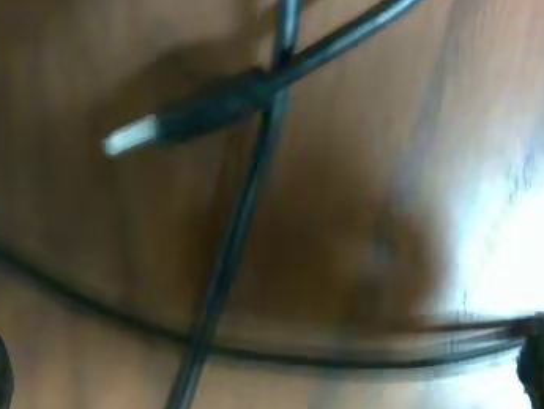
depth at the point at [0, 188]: 12.6 cm.
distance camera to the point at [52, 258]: 12.8 cm.
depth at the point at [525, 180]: 11.6 cm.
